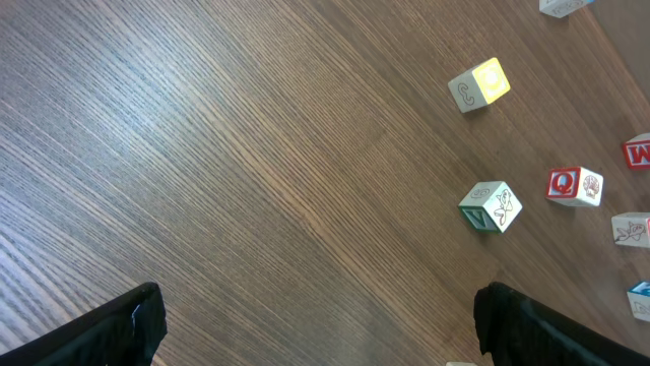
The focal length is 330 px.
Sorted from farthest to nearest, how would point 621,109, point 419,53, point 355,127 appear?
point 621,109, point 419,53, point 355,127

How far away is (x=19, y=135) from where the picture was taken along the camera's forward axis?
0.190 meters

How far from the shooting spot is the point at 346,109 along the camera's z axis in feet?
0.840

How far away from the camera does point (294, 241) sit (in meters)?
0.237

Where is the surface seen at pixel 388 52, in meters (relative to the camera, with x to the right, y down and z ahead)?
(0.052, -0.108, 0.271)

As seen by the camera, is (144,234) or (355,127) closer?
(144,234)

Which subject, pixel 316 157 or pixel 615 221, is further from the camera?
pixel 615 221

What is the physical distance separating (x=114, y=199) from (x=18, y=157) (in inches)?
2.16

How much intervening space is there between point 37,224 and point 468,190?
0.310 metres

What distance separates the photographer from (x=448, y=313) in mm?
275

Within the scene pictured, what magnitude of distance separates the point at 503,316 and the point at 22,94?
262 mm

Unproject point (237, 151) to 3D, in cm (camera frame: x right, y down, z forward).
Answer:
(-6.1, -2.2, 22.8)

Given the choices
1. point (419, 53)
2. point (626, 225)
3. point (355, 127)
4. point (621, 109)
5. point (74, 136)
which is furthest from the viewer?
point (621, 109)

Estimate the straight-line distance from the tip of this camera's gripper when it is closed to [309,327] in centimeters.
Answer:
15.8

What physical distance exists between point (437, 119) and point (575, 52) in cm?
19.6

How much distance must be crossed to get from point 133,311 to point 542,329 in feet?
0.311

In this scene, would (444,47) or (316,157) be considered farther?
(444,47)

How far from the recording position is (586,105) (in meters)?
0.344

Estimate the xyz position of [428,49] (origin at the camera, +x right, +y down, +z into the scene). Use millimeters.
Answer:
(89, -116, 284)

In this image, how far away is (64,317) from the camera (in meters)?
0.192

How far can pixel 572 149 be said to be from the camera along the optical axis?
13.15 inches

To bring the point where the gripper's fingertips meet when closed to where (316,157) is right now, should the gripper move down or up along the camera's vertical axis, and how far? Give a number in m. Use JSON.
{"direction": "up", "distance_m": 0.054}

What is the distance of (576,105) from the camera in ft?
1.113

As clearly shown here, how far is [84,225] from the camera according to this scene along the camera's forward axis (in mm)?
197

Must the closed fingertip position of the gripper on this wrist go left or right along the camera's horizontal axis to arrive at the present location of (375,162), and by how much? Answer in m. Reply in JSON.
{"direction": "right", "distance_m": 0.040}

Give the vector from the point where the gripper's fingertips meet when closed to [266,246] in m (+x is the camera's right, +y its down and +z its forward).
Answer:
(-0.040, 0.010, 0.135)

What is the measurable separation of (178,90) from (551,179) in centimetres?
33.6
